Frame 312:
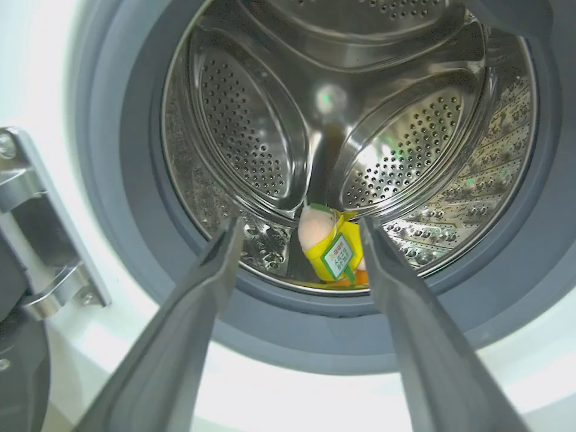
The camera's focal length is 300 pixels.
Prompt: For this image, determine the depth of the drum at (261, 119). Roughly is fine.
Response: Roughly 0.55 m from the viewpoint.

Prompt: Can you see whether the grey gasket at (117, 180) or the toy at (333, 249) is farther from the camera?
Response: That's the toy.

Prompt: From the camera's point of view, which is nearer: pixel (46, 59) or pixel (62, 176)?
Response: Going with pixel (46, 59).

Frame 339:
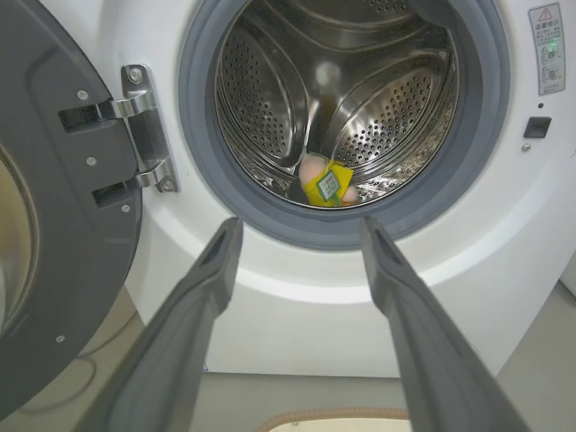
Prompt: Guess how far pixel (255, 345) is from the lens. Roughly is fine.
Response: 0.50 m.

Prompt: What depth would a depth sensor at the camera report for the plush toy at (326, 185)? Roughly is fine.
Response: Around 0.48 m.

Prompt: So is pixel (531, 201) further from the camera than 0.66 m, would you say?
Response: nope

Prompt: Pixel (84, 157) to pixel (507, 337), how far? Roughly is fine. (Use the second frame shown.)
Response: Approximately 0.61 m.

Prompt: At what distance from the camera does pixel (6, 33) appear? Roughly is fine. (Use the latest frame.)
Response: It's about 0.21 m away.

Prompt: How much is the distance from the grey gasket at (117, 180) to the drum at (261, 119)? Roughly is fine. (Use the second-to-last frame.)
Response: 0.40 m

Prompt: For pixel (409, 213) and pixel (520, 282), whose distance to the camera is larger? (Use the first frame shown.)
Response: pixel (409, 213)

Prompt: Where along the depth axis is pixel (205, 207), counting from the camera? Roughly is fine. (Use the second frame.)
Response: Somewhere near 0.38 m.

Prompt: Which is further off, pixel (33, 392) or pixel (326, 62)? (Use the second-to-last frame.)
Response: Pixel (326, 62) is deeper.

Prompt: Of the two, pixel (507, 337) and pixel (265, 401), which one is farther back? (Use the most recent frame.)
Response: Farther: pixel (265, 401)

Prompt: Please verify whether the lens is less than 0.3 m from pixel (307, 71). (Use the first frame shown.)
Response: nope

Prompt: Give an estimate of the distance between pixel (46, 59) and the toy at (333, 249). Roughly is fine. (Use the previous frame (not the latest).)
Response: Around 0.29 m.

